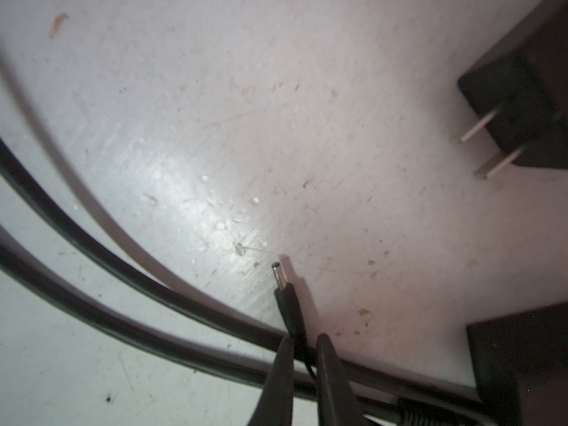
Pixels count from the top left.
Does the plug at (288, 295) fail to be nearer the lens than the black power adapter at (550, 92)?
Yes
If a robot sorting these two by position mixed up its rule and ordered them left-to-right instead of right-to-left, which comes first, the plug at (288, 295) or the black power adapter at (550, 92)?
The plug
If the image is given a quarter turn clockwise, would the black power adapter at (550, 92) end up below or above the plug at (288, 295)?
Below
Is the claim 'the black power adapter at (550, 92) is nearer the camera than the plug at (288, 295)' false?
No
